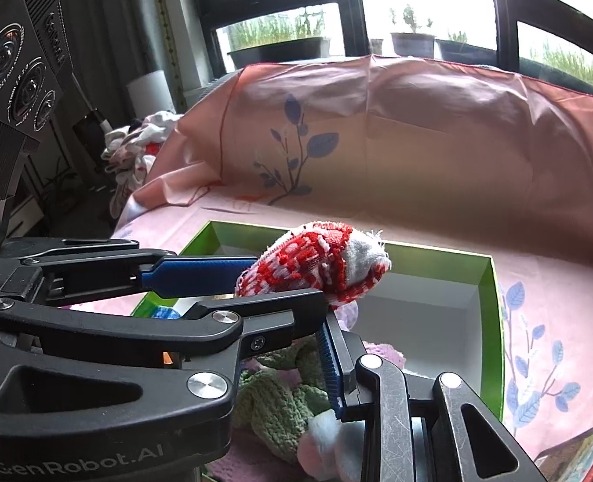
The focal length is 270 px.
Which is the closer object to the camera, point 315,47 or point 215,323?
point 215,323

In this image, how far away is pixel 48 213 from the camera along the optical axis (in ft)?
4.544

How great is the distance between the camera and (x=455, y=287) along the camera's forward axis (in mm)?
207

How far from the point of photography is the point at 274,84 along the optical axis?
40.3cm

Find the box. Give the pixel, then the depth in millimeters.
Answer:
(490, 313), 156 millimeters

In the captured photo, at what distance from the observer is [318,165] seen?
1.349 ft

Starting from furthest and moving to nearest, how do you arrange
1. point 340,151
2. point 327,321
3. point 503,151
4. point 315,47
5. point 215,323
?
point 315,47, point 340,151, point 503,151, point 327,321, point 215,323

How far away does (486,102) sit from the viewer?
0.263 m

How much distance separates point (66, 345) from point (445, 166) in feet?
1.264

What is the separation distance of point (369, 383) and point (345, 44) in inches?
42.38

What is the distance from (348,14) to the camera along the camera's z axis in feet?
2.328

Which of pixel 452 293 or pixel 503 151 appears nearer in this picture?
pixel 452 293

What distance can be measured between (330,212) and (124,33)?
49.64 inches

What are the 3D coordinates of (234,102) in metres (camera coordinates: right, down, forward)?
(-0.107, -0.246, 0.429)

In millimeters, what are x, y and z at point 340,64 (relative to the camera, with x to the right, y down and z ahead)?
(77, -288, 374)

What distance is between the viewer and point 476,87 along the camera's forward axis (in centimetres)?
27.3

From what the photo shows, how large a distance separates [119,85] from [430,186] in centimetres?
141.9

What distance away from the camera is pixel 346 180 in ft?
1.299
